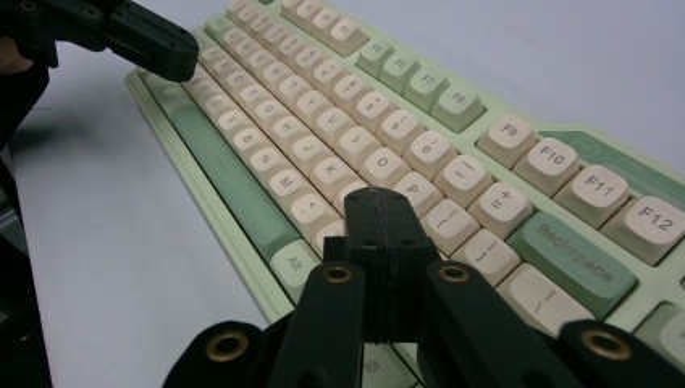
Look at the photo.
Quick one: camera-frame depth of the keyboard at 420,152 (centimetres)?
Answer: About 14.9 centimetres
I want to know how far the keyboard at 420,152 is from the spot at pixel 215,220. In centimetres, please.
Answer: About 9.7 centimetres
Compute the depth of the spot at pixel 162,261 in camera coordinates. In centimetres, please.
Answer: About 18.1 centimetres
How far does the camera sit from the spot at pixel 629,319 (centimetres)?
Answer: About 11.1 centimetres
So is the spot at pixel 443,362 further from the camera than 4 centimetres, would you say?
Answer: Yes
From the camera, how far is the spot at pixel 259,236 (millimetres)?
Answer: About 147 millimetres
